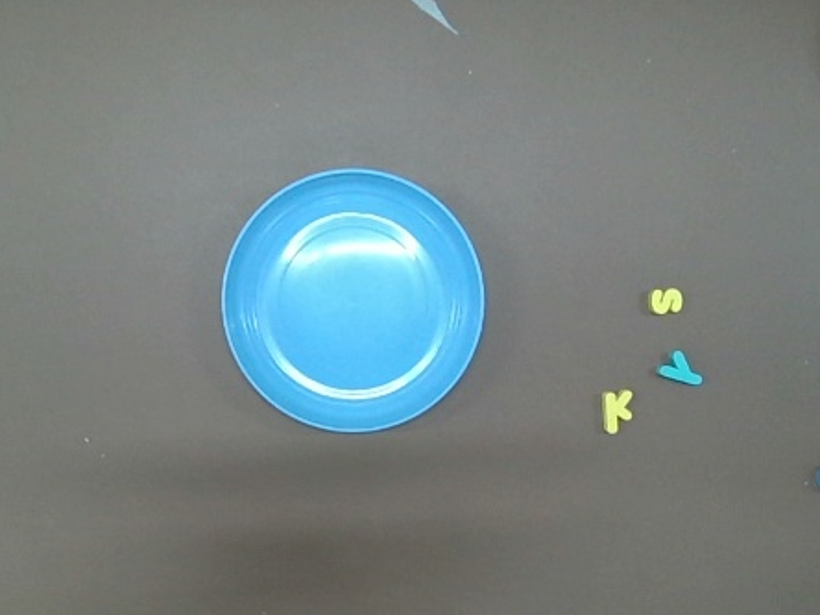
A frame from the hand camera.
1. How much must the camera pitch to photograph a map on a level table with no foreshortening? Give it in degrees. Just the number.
5
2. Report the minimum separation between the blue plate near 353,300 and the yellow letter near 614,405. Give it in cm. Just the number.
11.5
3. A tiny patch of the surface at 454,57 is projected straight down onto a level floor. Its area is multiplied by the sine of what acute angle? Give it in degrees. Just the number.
90
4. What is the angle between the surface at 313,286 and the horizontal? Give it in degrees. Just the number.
3
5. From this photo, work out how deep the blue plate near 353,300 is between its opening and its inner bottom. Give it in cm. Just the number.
1.6
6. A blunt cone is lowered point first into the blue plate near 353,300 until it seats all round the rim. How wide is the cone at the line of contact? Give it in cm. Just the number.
18.3
